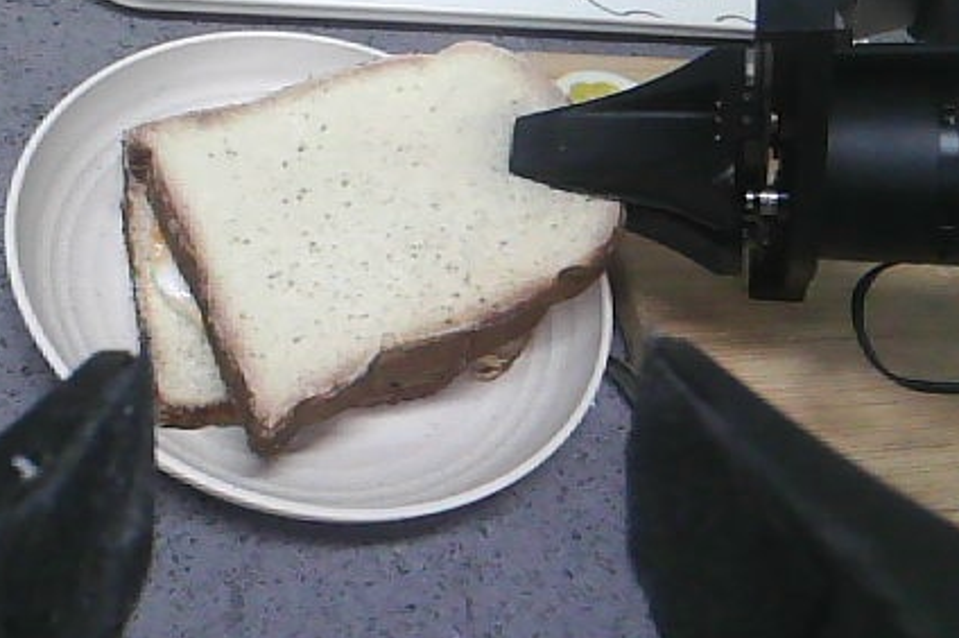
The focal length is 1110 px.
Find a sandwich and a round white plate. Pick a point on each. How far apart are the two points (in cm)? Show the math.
Sandwich: pixel (338, 245), depth ≈ 31.9 cm
Round white plate: pixel (424, 455), depth ≈ 32.8 cm
Offset in the image plane ≈ 6.8 cm
Depth offset = 32.8 − 31.9 = 0.9 cm
Straight-line distance = √(offset in the image plane² + depth offset²) = √(6.8² + 0.9²) = 6.9 cm
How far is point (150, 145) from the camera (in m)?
0.330
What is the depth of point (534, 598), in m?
0.314
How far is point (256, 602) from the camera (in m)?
0.293
